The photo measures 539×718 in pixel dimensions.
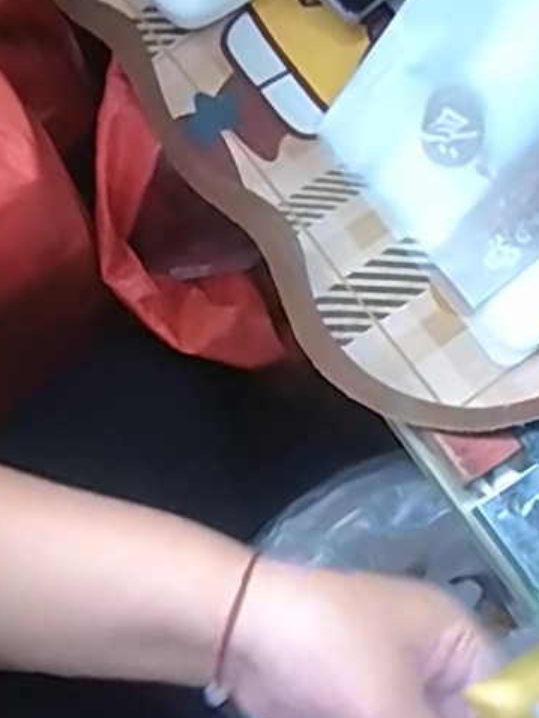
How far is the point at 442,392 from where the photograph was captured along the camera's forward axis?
45.2 centimetres

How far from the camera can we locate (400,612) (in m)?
0.335

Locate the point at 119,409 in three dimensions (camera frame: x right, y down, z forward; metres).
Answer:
(-0.150, 0.051, 0.882)

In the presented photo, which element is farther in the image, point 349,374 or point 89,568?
point 349,374

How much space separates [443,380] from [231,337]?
0.207 meters

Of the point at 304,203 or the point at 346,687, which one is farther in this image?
the point at 304,203

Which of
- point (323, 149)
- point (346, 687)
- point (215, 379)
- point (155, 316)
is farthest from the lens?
point (215, 379)

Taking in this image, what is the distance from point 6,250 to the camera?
0.526m

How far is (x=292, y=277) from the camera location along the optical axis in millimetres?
481

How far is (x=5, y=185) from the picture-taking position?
48.2 cm

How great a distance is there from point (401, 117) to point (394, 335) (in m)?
0.120

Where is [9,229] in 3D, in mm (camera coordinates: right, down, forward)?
(-151, -76, 513)

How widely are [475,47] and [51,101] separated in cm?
51.4

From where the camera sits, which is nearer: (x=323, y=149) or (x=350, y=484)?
(x=323, y=149)

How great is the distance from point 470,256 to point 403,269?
0.121ft

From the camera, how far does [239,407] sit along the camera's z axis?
0.922 m

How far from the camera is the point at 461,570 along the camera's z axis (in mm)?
668

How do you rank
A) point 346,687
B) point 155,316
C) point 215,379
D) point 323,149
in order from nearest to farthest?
point 346,687
point 323,149
point 155,316
point 215,379

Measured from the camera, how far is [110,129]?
0.620 metres

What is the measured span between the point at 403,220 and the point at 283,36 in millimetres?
150

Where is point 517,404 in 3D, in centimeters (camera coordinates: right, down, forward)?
(12.9, 2.4, 44.6)

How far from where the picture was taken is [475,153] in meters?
0.463

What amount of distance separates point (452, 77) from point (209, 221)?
302mm
